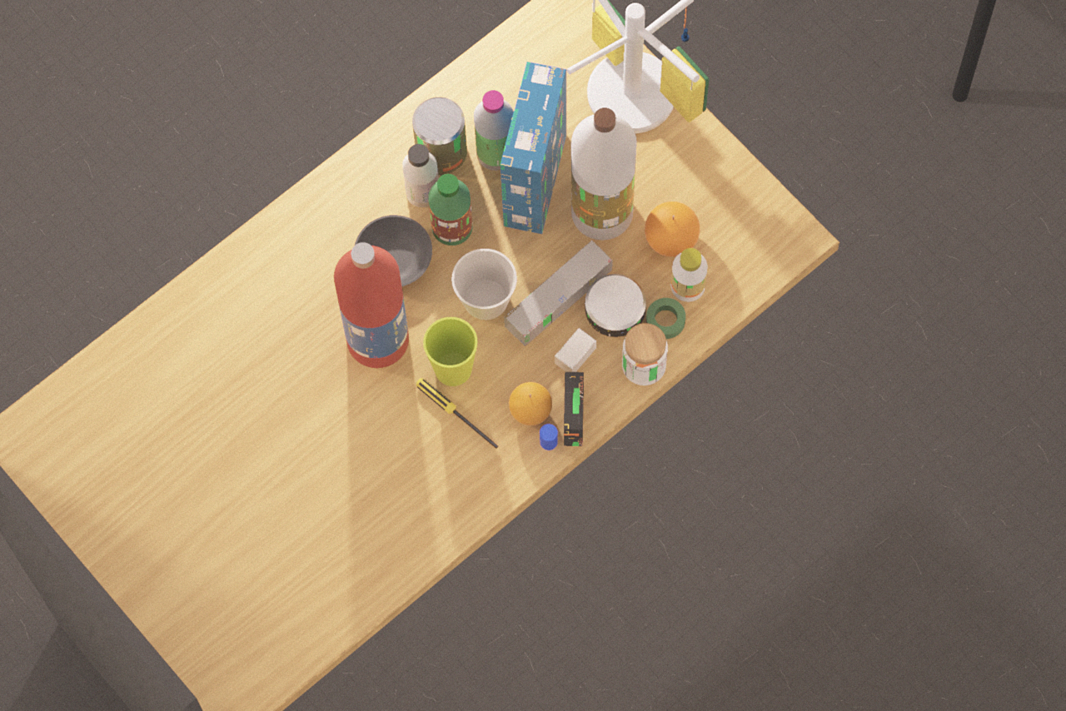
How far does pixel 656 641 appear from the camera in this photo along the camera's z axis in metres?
4.779

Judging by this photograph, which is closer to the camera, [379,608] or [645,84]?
[379,608]

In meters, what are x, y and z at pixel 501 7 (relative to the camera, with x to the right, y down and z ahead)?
(-0.057, -0.638, 5.205)

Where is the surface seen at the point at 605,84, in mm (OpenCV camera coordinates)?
(105, -392, 4105)

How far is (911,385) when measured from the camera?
4935 millimetres

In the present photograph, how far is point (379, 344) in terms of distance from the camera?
388.4 centimetres

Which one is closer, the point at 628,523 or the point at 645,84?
the point at 645,84

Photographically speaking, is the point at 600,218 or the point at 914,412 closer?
the point at 600,218

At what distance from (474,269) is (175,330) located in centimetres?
43.0

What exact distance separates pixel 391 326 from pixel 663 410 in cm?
116.5

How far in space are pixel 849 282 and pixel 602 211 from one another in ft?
3.815

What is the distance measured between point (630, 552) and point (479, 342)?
955 millimetres

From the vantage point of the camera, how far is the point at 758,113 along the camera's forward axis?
16.808 ft

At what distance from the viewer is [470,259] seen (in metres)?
3.956

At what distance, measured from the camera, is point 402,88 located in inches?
202.74

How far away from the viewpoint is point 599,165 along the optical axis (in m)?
3.809

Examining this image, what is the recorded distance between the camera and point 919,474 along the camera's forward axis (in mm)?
4877
